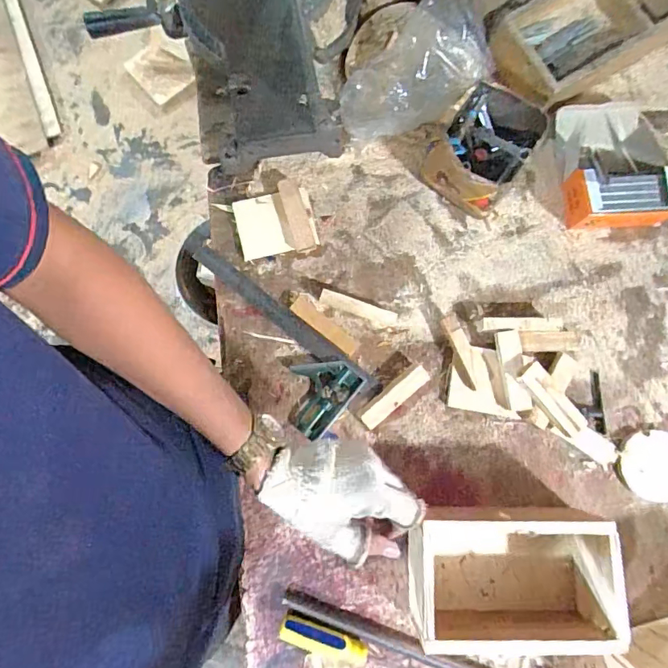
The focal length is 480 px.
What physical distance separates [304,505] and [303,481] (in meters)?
0.019

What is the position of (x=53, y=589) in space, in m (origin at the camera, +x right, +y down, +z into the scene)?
(-0.145, 0.132, 0.245)

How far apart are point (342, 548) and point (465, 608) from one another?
8.95 inches

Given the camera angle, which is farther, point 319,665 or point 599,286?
point 599,286

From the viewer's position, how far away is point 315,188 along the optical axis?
2.055 feet

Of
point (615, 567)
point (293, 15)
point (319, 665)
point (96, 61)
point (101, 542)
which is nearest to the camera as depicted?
point (101, 542)

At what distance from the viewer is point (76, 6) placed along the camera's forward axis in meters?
1.490

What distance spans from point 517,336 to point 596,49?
0.382m

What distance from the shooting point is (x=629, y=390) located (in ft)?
1.881

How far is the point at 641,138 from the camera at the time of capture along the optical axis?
612 millimetres

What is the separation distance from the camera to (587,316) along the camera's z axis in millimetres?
589

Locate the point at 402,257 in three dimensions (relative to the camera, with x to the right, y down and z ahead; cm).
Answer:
(8.7, -9.7, 60.7)

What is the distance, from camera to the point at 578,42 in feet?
1.988

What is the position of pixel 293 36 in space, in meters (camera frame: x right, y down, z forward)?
(-0.050, -0.368, 0.588)

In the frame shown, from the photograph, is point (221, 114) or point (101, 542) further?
point (221, 114)

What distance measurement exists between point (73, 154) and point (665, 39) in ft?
4.742

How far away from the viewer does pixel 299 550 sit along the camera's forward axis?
54.5 centimetres

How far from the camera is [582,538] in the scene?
48.5cm

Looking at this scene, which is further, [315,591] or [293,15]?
[293,15]

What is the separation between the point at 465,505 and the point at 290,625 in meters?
0.232

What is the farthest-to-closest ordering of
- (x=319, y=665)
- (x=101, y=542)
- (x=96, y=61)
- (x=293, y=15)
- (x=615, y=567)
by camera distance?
(x=96, y=61) → (x=293, y=15) → (x=319, y=665) → (x=615, y=567) → (x=101, y=542)

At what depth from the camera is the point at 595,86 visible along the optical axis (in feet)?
2.066

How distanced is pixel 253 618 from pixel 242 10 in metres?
0.742
